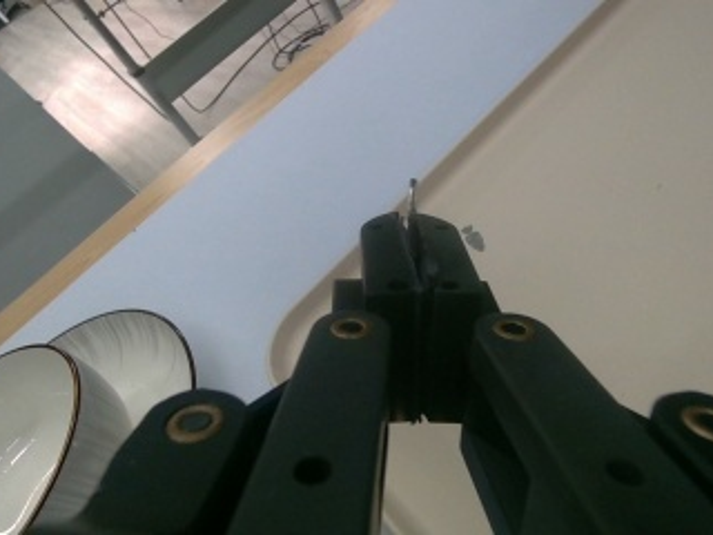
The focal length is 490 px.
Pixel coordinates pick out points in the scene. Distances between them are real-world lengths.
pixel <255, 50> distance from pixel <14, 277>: 160 cm
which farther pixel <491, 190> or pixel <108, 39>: pixel <108, 39>
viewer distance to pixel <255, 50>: 254 cm
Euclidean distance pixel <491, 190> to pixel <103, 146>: 271 cm
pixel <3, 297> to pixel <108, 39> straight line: 93 cm
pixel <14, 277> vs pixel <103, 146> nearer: pixel <14, 277>
